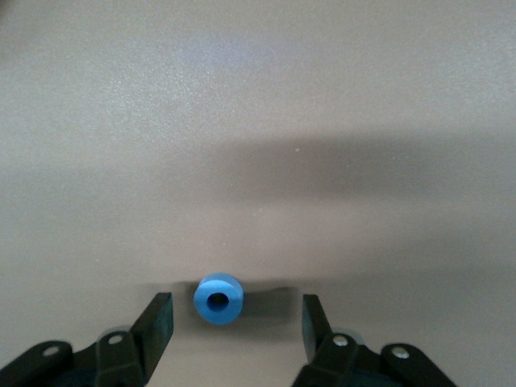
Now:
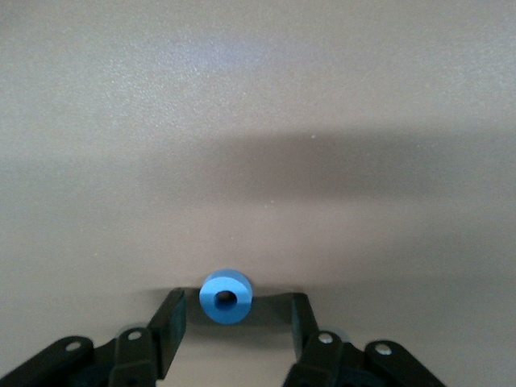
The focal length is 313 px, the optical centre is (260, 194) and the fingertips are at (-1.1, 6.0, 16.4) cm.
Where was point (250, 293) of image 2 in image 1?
[241, 296]
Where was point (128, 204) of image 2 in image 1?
[127, 213]
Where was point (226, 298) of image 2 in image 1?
[219, 300]
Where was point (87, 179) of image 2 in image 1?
[89, 190]
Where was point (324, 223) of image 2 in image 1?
[319, 225]
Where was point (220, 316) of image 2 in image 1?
[213, 317]
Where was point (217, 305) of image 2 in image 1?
[210, 307]
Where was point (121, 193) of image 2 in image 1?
[120, 202]
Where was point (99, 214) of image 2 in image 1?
[100, 222]
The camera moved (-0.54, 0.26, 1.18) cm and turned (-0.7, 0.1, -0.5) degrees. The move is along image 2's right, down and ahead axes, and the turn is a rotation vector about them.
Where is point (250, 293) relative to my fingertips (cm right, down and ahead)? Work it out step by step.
In image 1: (241, 296)
Lens distortion: small
Without the rotation = (241, 296) rotated by (0.7, -0.1, 0.5) degrees = (240, 292)
Shift in x = 240 − 250 = -10 px
Pixels from centre = 240 − 260 = -20 px
Depth = (focal length × move right − pixels from centre × move ahead) ÷ shift = (313 × (-0.54) − (-20) × 1.18) ÷ (-10) = (-169.02 − (-23.6)) ÷ (-10) = -145.42 ÷ (-10) = 14.5 cm
Right of the camera = (x − centre x) × depth ÷ focal length = (250 − 260) × 14.5 ÷ 313 = -0.5 cm
Down from the camera = (y − centre y) × depth ÷ focal length = (293 − 194) × 14.5 ÷ 313 = 4.6 cm
From the fingertips = (right, down, depth) − fingertips = (-0.5, 4.6, 14.5) − (-1.1, 6.0, 16.4) = (0.6, -1.4, -1.9) cm
Between the fingers? maybe
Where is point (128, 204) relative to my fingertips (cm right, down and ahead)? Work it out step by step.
In image 1: (127, 213)
Lens distortion: small
Without the rotation = (127, 213) rotated by (0.7, -0.1, 0.5) degrees = (126, 208)
Shift in y = 208 − 204 = 4 px, too small to triangulate
Depth ≈ 14.9 cm
Right of the camera = (x − centre x) × depth ÷ focal length = (128 − 260) × 14.9 ÷ 313 = -6.3 cm
Down from the camera = (y − centre y) × depth ÷ focal length = (204 − 194) × 14.9 ÷ 313 = 0.5 cm
From the fingertips = (right, down, depth) − fingertips = (-6.3, 0.5, 14.9) − (-1.1, 6.0, 16.4) = (-5.2, -5.5, -1.5) cm
Between the fingers? no
